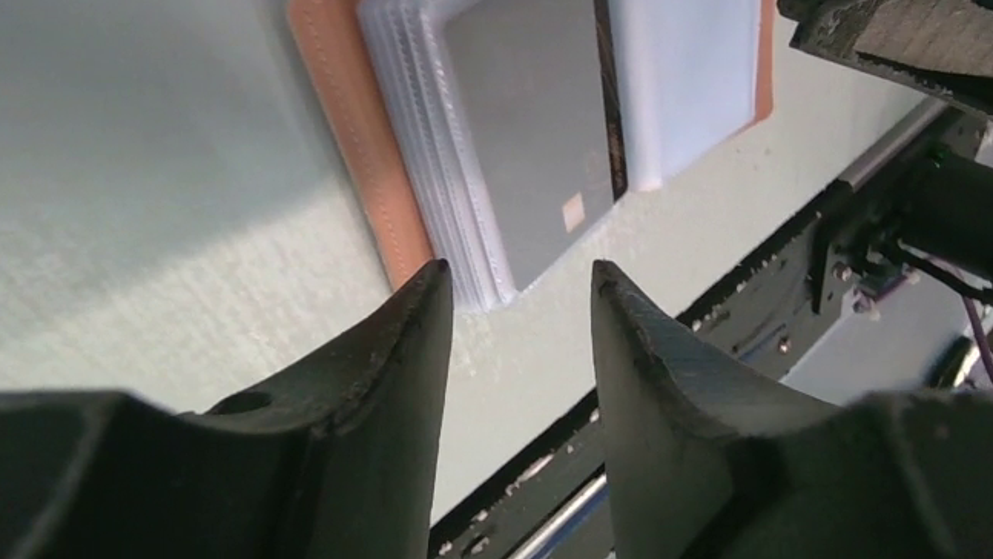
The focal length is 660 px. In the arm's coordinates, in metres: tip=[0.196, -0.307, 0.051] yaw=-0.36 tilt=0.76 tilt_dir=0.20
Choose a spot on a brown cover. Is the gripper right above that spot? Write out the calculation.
Brown cover: pixel (321, 5)
Where the gripper would land: (448, 223)
Offset right in the image ≈ -0.021 m
Offset up in the image ≈ 0.056 m
Image right, in the arm's axes = (cos(yaw), sin(yaw)) = (cos(-0.36), sin(-0.36)) = (0.936, -0.352)
Image up, in the arm's axes = (-sin(yaw), cos(yaw)) = (0.352, 0.936)
Move = offset right * image right + offset up * image up = -0.021 * (0.936, -0.352) + 0.056 * (0.352, 0.936) = (0.000, 0.060) m
Goal = tip + move = (0.196, -0.307) + (0.000, 0.060) = (0.196, -0.247) m
Distance to move = sqrt(0.000^2 + 0.060^2) = 0.060 m
Lined up (within 0.02 m)? 0.060 >= 0.02, so no
